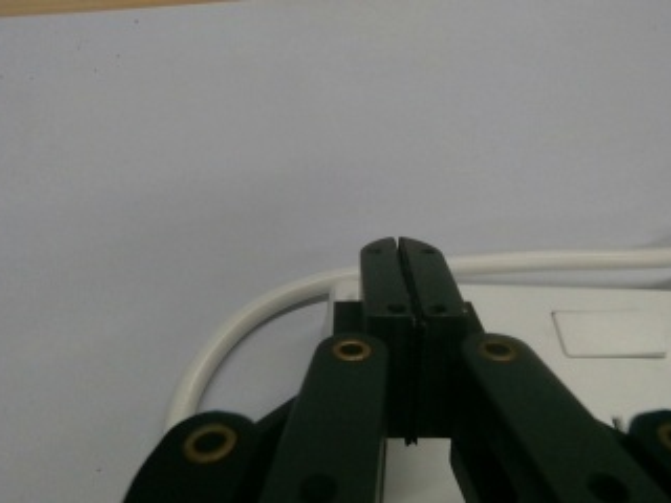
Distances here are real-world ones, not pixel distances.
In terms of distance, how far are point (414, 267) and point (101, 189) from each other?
0.13 metres

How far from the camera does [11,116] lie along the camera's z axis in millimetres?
193

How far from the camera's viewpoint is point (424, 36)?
26.2 centimetres

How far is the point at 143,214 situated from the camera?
0.552 feet

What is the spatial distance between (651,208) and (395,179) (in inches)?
4.42

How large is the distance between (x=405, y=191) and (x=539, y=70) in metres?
0.13

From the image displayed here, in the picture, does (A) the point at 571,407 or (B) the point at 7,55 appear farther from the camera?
(B) the point at 7,55

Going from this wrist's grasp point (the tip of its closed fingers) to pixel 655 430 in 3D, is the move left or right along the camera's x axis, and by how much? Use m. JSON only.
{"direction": "right", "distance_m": 0.028}

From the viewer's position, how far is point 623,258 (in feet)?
0.48

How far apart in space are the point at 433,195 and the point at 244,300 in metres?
0.09

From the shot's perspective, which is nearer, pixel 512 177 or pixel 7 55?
pixel 512 177

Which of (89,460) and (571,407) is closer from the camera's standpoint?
(571,407)

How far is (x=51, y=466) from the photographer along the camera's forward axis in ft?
0.39

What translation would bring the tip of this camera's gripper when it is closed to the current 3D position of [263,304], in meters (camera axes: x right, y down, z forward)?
(-0.036, 0.009, 0.032)

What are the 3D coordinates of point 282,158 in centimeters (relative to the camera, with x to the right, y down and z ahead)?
(-2.2, -3.9, 19.2)

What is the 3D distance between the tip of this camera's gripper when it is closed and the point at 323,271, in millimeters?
47

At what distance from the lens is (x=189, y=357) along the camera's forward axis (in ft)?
0.45

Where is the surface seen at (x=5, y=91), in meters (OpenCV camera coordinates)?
(-0.144, -0.070, 0.203)

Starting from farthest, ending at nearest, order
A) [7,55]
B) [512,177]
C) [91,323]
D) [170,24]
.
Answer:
[170,24] → [7,55] → [512,177] → [91,323]

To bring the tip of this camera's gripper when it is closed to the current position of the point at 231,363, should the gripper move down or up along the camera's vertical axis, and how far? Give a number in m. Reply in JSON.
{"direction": "down", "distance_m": 0.026}

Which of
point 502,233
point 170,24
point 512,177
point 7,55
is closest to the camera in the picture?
point 502,233

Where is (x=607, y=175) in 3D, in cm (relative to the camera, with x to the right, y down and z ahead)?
(12.4, -3.5, 20.2)

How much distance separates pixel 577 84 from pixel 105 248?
247 mm

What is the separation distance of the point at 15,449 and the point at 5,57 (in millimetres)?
187

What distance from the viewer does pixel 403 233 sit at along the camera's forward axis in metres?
0.17

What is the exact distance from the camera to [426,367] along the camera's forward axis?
79 millimetres

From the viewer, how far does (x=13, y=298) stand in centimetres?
14.4
